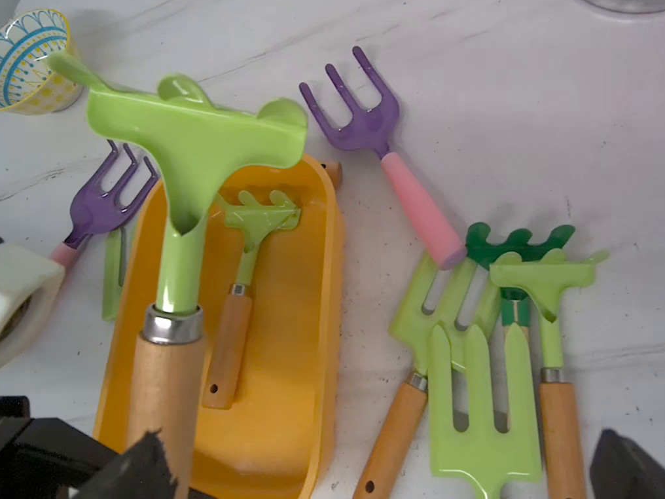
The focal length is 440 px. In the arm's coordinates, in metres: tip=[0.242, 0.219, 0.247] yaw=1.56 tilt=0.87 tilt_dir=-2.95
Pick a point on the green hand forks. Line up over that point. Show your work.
Green hand forks: at (482, 415)
Spot straight below the gripper: (465, 422)
Gap right in the picture: about 0.012 m
Gap up in the picture: about 0.005 m
Picture right, in the arm's axes = (cos(yaw), sin(yaw)) = (cos(1.56), sin(1.56)) = (0.011, 1.000)
Picture up, in the arm's axes = (-sin(yaw), cos(yaw)) = (-1.000, 0.011)
Move = gap right * picture right + gap up * picture up = 0.012 * (0.011, 1.000) + 0.005 * (-1.000, 0.011) = (-0.005, 0.012) m
Target = tip + move = (0.242, 0.219) + (-0.005, 0.012) = (0.237, 0.231) m
Distance to move = sqrt((-0.005)^2 + 0.012^2) = 0.013 m
Lined up already (within 0.02 m)? 0.013 < 0.02, so yes
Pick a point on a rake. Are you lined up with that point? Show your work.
Rake: at (190, 143)
Spot straight below the gripper: (465, 422)
Gap right in the picture: about -0.076 m
Gap up in the picture: about 0.089 m
Picture right, in the arm's axes = (cos(yaw), sin(yaw)) = (cos(1.56), sin(1.56)) = (0.011, 1.000)
Picture up, in the arm's axes = (-sin(yaw), cos(yaw)) = (-1.000, 0.011)
Move = gap right * picture right + gap up * picture up = -0.076 * (0.011, 1.000) + 0.089 * (-1.000, 0.011) = (-0.090, -0.075) m
Target = tip + move = (0.242, 0.219) + (-0.090, -0.075) = (0.152, 0.144) m
Distance to move = sqrt((-0.090)^2 + (-0.075)^2) = 0.117 m
Lined up (within 0.02 m)? 0.117 >= 0.02, so no
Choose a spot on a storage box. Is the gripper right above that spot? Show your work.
Storage box: at (328, 294)
Spot straight below the gripper: (465, 422)
Gap right in the picture: about -0.083 m
Gap up in the picture: about 0.073 m
Picture right, in the arm's axes = (cos(yaw), sin(yaw)) = (cos(1.56), sin(1.56)) = (0.011, 1.000)
Picture up, in the arm's axes = (-sin(yaw), cos(yaw)) = (-1.000, 0.011)
Move = gap right * picture right + gap up * picture up = -0.083 * (0.011, 1.000) + 0.073 * (-1.000, 0.011) = (-0.074, -0.082) m
Target = tip + move = (0.242, 0.219) + (-0.074, -0.082) = (0.168, 0.137) m
Distance to move = sqrt((-0.074)^2 + (-0.082)^2) = 0.110 m
Lined up (within 0.02 m)? 0.110 >= 0.02, so no
